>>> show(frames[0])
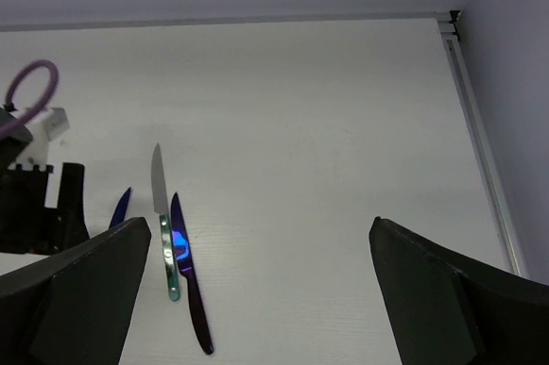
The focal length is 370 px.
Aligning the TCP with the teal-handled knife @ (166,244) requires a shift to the left.
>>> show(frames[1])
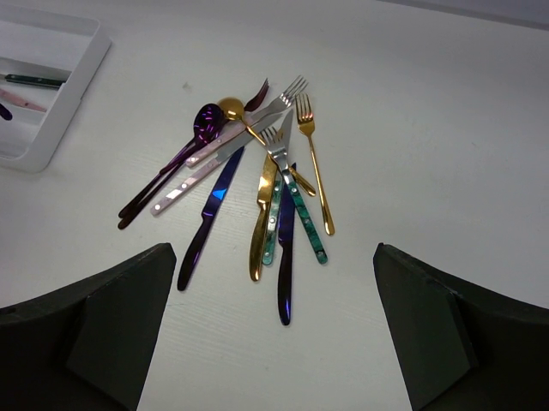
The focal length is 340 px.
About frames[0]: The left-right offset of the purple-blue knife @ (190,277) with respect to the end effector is 0.083 meters left.
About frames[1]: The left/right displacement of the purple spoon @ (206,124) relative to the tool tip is 0.095 meters left.
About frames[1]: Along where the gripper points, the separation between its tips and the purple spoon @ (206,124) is 0.318 meters.
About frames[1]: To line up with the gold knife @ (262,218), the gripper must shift left.
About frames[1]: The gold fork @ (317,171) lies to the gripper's right.
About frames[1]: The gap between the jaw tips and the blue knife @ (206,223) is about 0.311 meters.
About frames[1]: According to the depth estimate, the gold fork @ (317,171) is 0.467 meters from the camera.
